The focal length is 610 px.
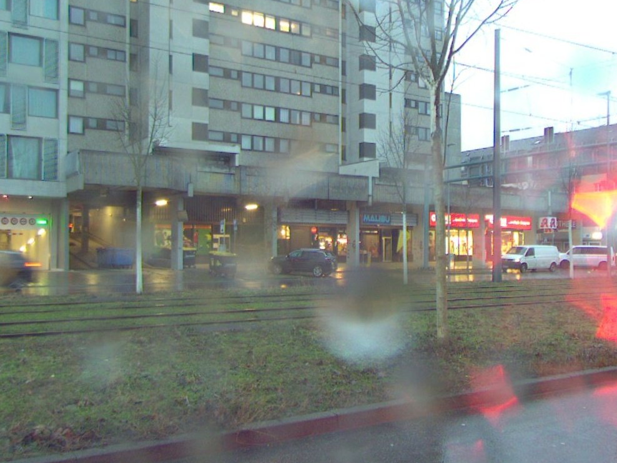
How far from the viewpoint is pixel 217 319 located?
9679mm

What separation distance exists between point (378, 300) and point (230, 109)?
43.9 meters

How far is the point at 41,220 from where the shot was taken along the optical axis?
36770 millimetres

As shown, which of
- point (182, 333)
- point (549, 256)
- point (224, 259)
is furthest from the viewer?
point (549, 256)

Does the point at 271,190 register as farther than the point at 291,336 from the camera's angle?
Yes

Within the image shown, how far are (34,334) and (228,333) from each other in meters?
2.59

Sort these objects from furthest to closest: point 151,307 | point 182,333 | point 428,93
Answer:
1. point 151,307
2. point 182,333
3. point 428,93

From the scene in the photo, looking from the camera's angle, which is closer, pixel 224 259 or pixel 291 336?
pixel 291 336

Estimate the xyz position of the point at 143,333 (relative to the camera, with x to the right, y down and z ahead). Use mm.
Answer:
(-2224, 1321, 8116)

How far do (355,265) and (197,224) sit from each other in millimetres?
12530

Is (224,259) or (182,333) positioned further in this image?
(224,259)

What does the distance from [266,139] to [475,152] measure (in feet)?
72.8

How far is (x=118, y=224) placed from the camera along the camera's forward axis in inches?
1963

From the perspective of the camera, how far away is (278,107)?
5769 cm

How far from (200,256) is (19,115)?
1698 centimetres

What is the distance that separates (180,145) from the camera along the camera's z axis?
1806 inches

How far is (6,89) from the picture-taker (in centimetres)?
3369

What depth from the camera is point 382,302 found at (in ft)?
42.1

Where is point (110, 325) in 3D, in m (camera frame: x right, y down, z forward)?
(-2.78, 1.26, 8.41)

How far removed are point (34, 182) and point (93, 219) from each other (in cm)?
2216

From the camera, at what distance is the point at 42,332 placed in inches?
318

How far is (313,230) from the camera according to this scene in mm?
52717

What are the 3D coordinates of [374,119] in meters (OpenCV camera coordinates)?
(6.36, -10.65, 61.17)
